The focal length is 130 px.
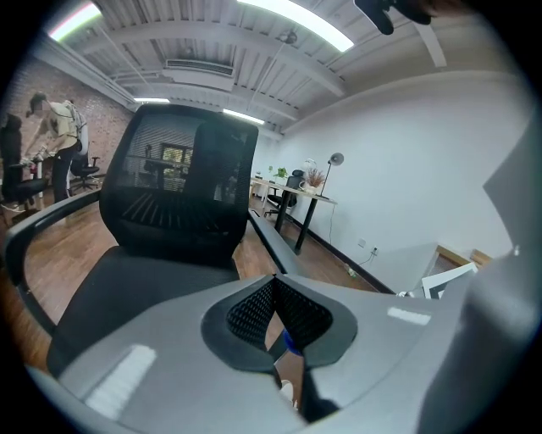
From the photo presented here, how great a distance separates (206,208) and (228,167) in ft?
0.501

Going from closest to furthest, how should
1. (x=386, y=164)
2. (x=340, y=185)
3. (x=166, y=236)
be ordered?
(x=166, y=236) → (x=386, y=164) → (x=340, y=185)

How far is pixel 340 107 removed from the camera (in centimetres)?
182.7

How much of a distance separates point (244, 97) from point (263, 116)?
1.369 metres

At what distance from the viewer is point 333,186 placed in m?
1.980

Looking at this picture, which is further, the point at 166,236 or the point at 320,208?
the point at 320,208

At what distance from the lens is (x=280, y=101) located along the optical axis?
9.044 ft

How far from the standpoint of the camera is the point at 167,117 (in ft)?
1.013

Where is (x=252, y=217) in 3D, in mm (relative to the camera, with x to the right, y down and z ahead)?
(-55, 13, 371)

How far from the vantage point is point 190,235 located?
375 mm

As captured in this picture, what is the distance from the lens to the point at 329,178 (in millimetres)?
2087

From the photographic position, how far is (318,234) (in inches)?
84.86

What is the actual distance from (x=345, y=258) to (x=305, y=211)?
1.223 m

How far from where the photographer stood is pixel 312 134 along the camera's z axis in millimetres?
2593

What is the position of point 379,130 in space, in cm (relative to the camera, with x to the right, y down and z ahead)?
(144.9, -109.8, 123.3)

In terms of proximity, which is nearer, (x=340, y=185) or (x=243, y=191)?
(x=243, y=191)

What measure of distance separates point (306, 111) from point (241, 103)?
1906 millimetres
